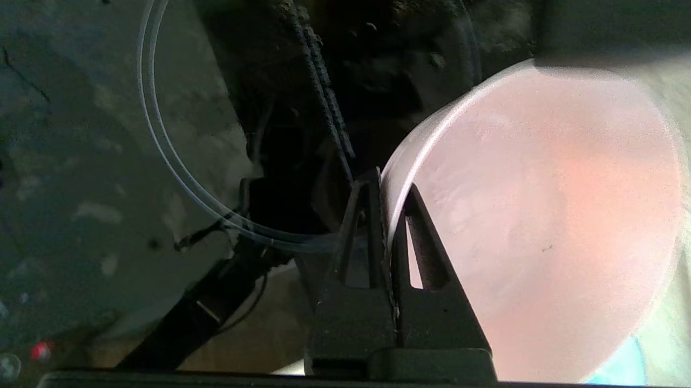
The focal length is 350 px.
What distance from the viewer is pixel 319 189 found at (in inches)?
7.88

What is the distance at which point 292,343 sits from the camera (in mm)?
208

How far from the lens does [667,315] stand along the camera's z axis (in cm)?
26.5

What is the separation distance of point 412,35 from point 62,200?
0.665 ft

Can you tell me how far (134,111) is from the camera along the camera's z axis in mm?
176

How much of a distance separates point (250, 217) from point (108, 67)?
101 millimetres

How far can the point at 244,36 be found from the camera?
0.180m

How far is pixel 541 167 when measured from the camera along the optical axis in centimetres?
16.8

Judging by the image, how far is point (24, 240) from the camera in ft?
0.561

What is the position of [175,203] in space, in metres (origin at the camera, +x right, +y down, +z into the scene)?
(-0.091, 0.003, 0.185)

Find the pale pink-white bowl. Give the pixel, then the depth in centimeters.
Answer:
(539, 215), 17.2 centimeters

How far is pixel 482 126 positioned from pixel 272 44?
11.4cm

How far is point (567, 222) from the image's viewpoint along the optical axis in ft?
0.553

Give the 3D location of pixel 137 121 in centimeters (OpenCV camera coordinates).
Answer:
(-10.6, -3.9, 17.7)

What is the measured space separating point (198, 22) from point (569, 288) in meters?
0.221

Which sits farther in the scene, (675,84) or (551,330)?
(675,84)
